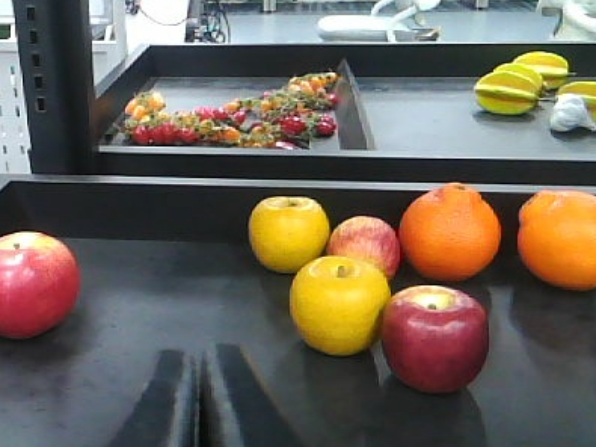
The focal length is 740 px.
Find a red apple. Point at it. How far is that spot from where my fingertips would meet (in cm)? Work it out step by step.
Where the fingertips would meet: at (196, 405), depth ≈ 12.0 cm
Red apple: at (364, 236), depth ≈ 71.0 cm
Forward = object depth - fingertip depth = 71.0 - 12.0 = 59.0 cm
Right of the fingertips ≈ 16.3 cm
Down from the fingertips ≈ -1.6 cm
Total distance = √(forward² + right² + down²) = √(59.0² + 16.3² + (-1.6)²) = 61.2 cm
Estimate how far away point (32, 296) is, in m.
0.621
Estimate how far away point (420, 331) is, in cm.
55.4
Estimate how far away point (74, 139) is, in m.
0.880
